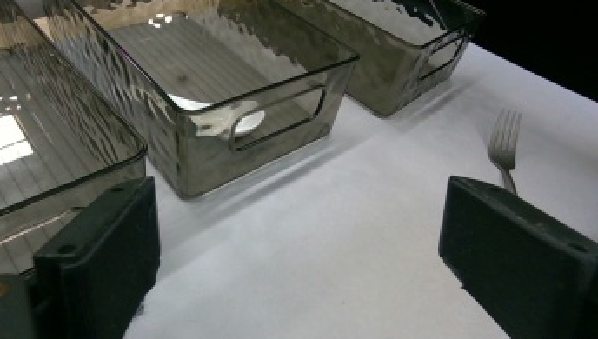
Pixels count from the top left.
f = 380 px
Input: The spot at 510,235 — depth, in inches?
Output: 3.0
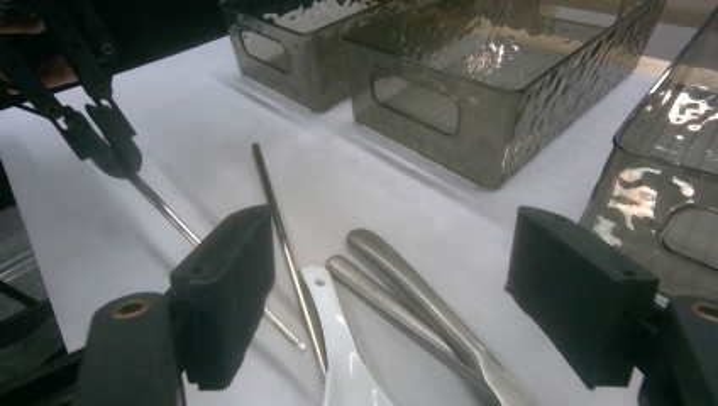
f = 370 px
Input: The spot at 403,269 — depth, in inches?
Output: 8.5
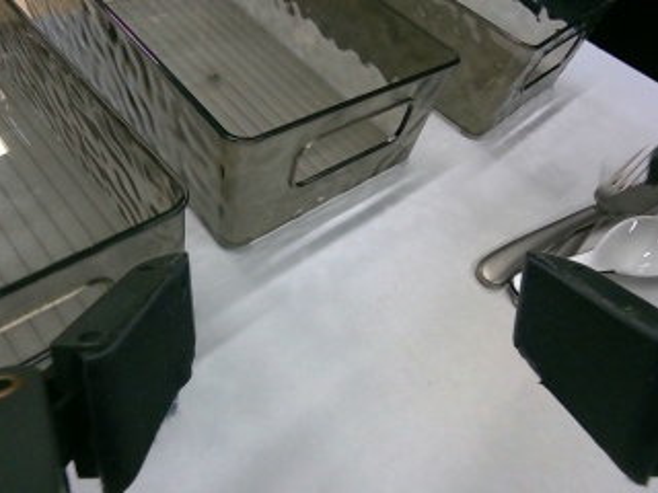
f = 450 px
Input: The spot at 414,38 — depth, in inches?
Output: 10.2
